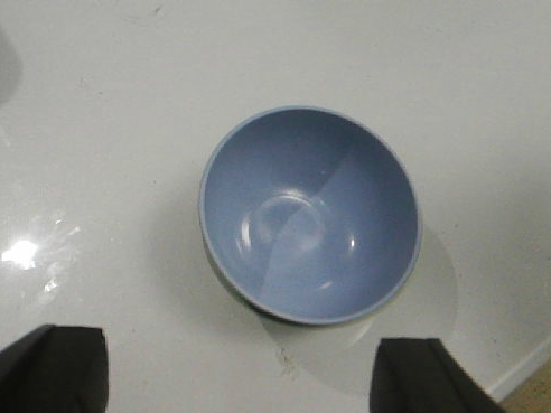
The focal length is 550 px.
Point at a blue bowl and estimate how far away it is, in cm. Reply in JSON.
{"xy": [310, 221], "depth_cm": 38.0}
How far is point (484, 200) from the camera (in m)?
0.399
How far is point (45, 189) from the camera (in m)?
0.410
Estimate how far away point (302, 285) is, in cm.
36.6
